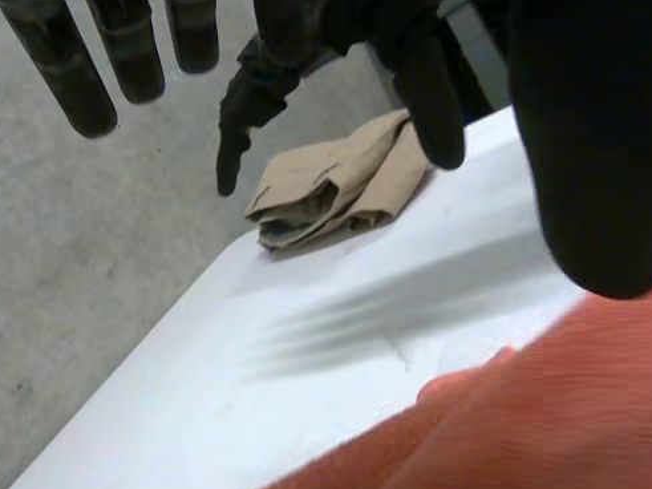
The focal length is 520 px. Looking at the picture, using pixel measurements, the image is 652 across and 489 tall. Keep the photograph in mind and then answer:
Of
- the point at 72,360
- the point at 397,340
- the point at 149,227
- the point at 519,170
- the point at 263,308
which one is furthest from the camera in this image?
the point at 149,227

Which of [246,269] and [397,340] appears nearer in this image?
[397,340]

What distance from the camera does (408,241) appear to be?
0.491 meters

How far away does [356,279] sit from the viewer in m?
0.488

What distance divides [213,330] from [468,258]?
325mm

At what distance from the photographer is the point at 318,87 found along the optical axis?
4.470 feet

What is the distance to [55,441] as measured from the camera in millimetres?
618

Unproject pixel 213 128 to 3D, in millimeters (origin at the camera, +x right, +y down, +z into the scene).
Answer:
(-225, -232, 1021)

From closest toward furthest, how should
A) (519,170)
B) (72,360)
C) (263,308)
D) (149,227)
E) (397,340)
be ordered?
(397,340), (519,170), (263,308), (72,360), (149,227)

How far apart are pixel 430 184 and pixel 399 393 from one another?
310mm

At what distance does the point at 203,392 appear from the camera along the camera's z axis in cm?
47.6

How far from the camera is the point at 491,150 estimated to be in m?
0.557

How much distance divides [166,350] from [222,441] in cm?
29.6

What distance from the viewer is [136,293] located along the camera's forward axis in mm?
786

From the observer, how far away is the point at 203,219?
3.067 ft

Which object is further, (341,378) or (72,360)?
(72,360)

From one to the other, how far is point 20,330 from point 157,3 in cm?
68.8

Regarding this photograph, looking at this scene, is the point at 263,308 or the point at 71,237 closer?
the point at 263,308

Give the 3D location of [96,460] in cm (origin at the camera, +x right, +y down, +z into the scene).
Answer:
(-22.3, 21.0, 49.3)

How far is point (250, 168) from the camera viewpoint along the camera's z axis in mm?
1072

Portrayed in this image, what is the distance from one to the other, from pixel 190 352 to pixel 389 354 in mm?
306

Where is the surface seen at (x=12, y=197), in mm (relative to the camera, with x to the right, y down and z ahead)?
(-429, -65, 682)

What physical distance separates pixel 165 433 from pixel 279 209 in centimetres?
29.0
